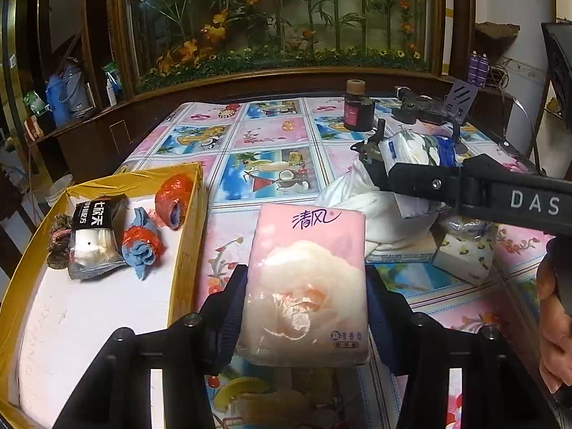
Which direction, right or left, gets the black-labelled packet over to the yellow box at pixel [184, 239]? right
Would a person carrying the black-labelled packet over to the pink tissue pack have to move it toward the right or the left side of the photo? right
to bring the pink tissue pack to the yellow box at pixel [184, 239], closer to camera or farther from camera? farther
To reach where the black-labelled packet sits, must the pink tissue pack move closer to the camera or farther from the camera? farther
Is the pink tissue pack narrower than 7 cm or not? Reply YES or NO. YES
